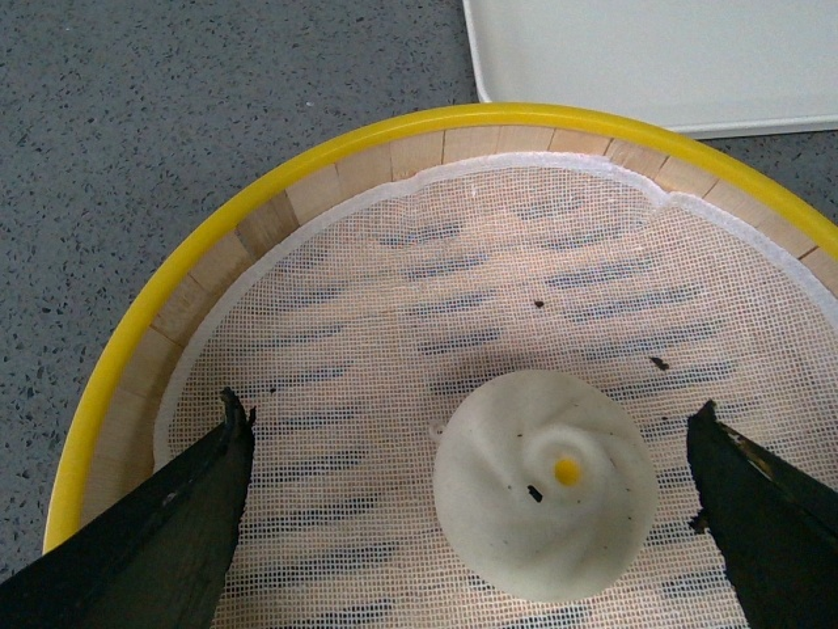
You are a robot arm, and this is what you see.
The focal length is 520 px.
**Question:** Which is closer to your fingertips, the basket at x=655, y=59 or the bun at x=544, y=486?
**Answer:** the bun

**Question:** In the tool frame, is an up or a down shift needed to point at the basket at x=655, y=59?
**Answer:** up

